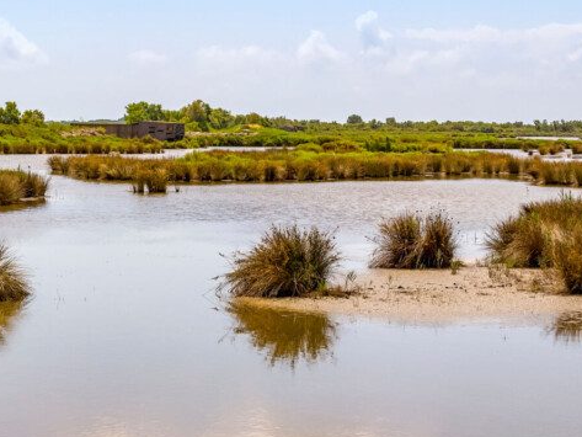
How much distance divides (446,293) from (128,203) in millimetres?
17356

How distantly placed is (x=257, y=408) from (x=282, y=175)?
3700 centimetres

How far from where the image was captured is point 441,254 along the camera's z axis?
16.9m

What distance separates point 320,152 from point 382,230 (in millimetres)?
48555

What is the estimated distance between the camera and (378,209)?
29.3m

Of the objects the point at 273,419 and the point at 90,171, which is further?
the point at 90,171

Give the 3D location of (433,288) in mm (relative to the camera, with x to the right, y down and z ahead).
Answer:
(2075, 1026, 14898)

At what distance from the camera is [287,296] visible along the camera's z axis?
1403 cm

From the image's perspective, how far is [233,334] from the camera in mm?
11662

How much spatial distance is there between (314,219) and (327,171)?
20.0 meters

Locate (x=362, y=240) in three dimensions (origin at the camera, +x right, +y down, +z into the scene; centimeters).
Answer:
(149, 46, 2118)

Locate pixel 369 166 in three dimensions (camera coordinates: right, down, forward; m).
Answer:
(3.77, -2.52, 48.51)

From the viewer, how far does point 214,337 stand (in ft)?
37.5

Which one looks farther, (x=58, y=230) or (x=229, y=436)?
(x=58, y=230)

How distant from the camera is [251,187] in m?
39.8

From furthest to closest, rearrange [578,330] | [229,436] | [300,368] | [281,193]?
[281,193] > [578,330] > [300,368] > [229,436]

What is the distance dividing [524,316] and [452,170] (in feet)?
129

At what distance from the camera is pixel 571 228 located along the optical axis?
1778 centimetres

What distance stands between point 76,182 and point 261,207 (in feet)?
44.9

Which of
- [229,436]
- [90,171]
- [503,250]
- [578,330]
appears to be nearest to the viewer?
[229,436]

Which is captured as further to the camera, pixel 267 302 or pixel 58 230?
pixel 58 230

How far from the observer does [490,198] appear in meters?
34.4

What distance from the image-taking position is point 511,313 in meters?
13.4
